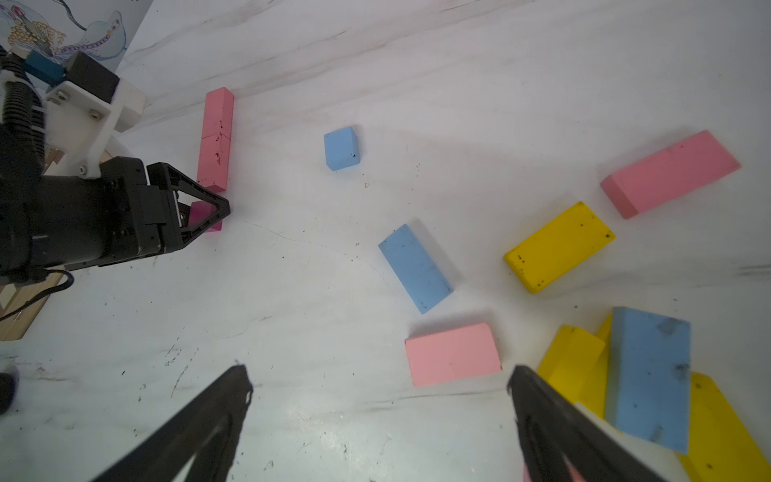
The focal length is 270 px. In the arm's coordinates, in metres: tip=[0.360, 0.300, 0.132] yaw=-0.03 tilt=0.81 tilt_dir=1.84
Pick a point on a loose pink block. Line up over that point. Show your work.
Loose pink block: pixel (452, 354)
Where the gripper would land: (420, 353)
Error right in the image ≈ 0.023 m
Error up in the image ≈ 0.000 m
Image right, in the arm's axes = (cos(yaw), sin(yaw)) = (cos(-0.03), sin(-0.03)) = (1.000, -0.030)
Image up, in the arm's axes = (-sin(yaw), cos(yaw)) = (0.030, 1.000)
Move = error right × image right + error up × image up = 0.023 × (1.000, -0.030) + 0.000 × (0.030, 1.000) = (0.023, -0.001) m
Target = tip + move = (0.360, 0.300) + (0.023, -0.001) = (0.383, 0.299) m
Length of the move = √(0.023² + (-0.001)²) = 0.023 m
Already lined up (within 0.02 m)? 0.023 ≥ 0.02, so no
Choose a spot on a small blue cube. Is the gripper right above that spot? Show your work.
Small blue cube: pixel (340, 148)
Where the gripper would land: (420, 353)
Error right in the image ≈ -0.067 m
Error up in the image ≈ 0.163 m
Image right, in the arm's axes = (cos(yaw), sin(yaw)) = (cos(-0.03), sin(-0.03)) = (1.000, -0.030)
Image up, in the arm's axes = (-sin(yaw), cos(yaw)) = (0.030, 1.000)
Move = error right × image right + error up × image up = -0.067 × (1.000, -0.030) + 0.163 × (0.030, 1.000) = (-0.062, 0.165) m
Target = tip + move = (0.360, 0.300) + (-0.062, 0.165) = (0.298, 0.465) m
Length of the move = √((-0.062)² + 0.165²) = 0.176 m
Lined up (within 0.02 m)? 0.176 ≥ 0.02, so no
